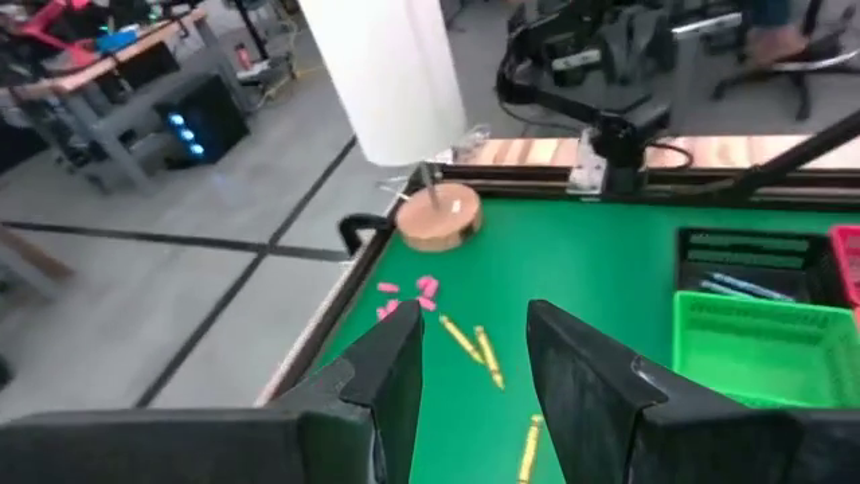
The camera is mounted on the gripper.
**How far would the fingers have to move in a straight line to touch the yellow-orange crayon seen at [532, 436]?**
Approximately 15.8 inches.

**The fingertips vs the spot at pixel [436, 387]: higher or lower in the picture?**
Higher.

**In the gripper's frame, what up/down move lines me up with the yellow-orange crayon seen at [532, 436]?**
Down 11.3 inches.

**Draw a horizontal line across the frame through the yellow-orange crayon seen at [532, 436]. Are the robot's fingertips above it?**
Yes.

